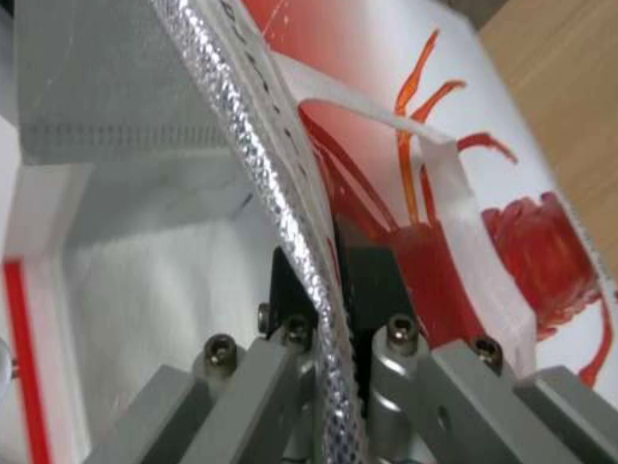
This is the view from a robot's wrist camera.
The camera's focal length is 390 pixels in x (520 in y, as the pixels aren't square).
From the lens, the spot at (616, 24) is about 466mm away.
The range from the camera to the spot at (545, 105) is 490mm.
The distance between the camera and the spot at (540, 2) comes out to 581mm.
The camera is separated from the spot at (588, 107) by 444mm.
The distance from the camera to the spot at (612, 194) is 383mm.
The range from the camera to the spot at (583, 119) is 442mm.
